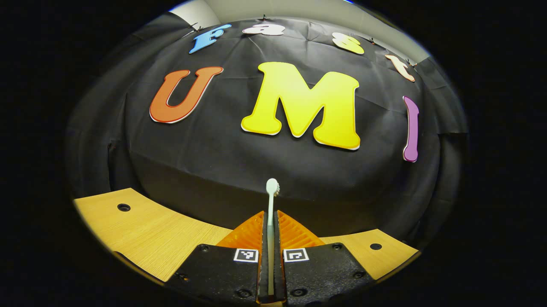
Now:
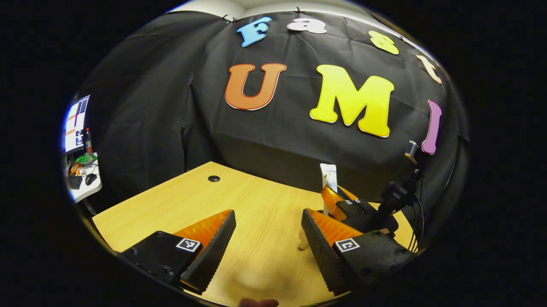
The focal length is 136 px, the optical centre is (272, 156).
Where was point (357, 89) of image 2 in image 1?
[310, 87]
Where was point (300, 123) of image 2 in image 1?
[228, 137]
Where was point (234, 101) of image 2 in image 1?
[156, 112]
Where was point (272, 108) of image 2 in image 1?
[194, 120]
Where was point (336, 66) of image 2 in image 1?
[283, 63]
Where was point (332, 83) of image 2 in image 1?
[275, 82]
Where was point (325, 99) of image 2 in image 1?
[264, 102]
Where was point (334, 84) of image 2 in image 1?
[278, 82]
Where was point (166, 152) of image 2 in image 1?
[95, 169]
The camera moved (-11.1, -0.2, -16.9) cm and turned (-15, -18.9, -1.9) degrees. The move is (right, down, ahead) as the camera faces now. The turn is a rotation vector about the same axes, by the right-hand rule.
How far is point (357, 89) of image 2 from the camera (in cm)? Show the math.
Same point in image 1: (310, 87)
Lens distortion: too large to triangulate
Depth: about 39.0 cm
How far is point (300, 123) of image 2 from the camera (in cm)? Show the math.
Same point in image 1: (228, 137)
Lens distortion: too large to triangulate
Depth: about 49.9 cm
